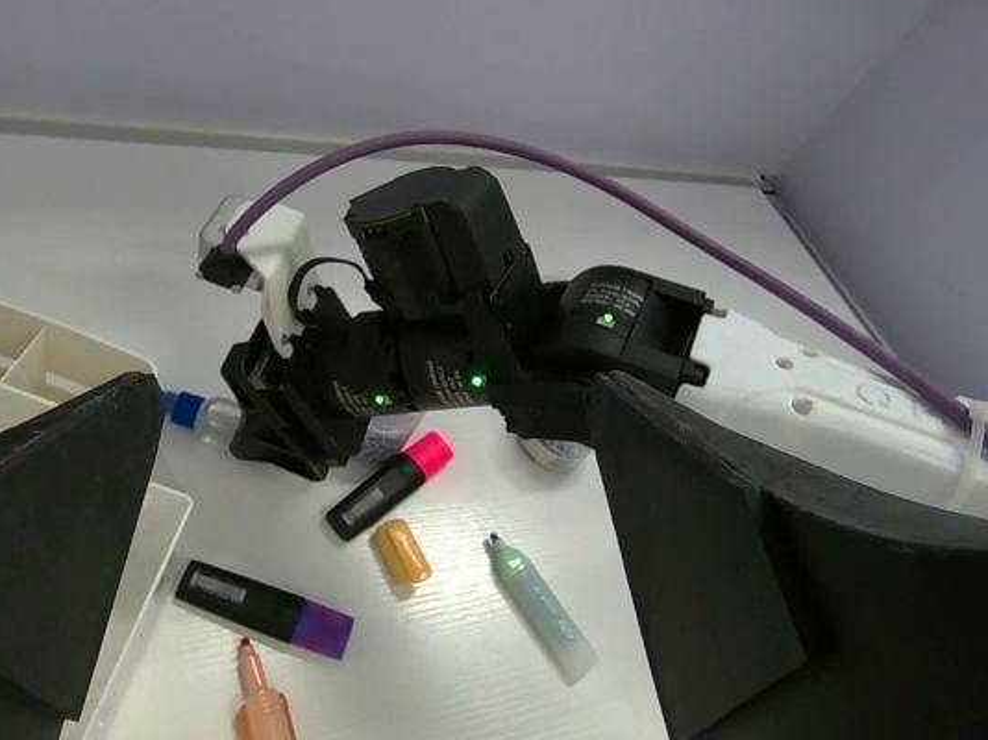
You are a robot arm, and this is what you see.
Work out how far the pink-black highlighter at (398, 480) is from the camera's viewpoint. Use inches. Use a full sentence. In this image, the depth of the pink-black highlighter at (398, 480) is roughly 19.4 inches.
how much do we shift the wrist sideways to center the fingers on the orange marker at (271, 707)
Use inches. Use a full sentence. The left/right displacement of the orange marker at (271, 707) relative to the tool tip is 2.5 inches to the left.
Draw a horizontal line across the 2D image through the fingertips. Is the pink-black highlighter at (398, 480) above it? No.
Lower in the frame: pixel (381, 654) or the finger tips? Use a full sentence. Pixel (381, 654) is lower in the frame.
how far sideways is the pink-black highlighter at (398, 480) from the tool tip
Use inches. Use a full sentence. The off-center distance of the pink-black highlighter at (398, 480) from the gripper centerline is 0.2 inches to the right.
